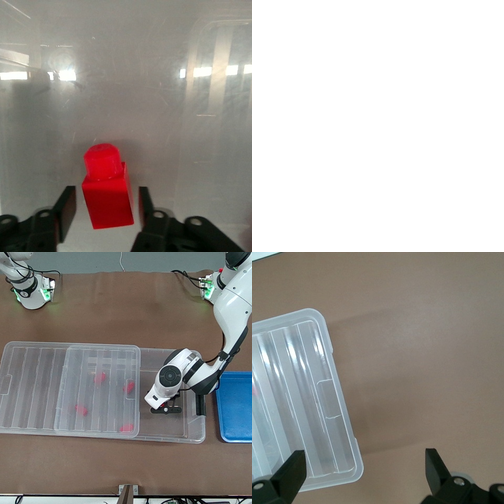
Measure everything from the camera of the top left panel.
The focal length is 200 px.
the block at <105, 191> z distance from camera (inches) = 5
